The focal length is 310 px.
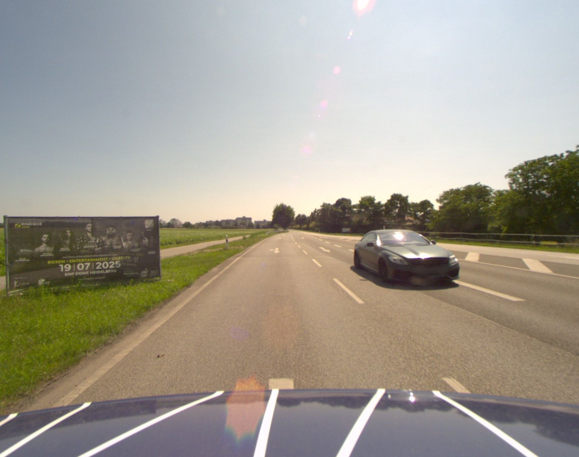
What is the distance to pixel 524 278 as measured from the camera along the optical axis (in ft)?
31.5

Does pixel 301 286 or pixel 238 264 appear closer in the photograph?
pixel 301 286

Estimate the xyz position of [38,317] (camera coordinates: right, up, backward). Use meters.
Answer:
(-4.93, -1.74, -5.86)

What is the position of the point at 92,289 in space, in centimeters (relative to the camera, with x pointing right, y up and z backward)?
(-515, -157, -786)

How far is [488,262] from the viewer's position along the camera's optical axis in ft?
45.0

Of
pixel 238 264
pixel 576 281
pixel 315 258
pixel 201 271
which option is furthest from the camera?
pixel 315 258

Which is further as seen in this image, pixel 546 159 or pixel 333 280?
pixel 546 159

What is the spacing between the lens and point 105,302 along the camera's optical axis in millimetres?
6965

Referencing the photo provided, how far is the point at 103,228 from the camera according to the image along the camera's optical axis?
26.2ft

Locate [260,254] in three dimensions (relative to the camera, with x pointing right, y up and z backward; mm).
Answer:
(-1886, -1621, -19125)

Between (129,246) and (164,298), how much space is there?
218 centimetres

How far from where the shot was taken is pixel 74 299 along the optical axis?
689 cm

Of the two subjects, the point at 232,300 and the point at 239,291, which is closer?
the point at 232,300

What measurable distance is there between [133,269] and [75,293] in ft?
4.66

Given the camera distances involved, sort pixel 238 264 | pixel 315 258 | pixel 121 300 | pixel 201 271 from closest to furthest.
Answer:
1. pixel 121 300
2. pixel 201 271
3. pixel 238 264
4. pixel 315 258

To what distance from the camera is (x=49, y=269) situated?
740 centimetres

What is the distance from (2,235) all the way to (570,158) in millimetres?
65977

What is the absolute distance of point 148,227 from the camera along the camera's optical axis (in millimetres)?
8573

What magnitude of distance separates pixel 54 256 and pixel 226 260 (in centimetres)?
855

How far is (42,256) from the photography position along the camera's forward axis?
733 cm

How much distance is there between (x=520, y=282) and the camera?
8.96m

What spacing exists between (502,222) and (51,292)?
2875 inches

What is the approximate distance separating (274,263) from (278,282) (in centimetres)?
482
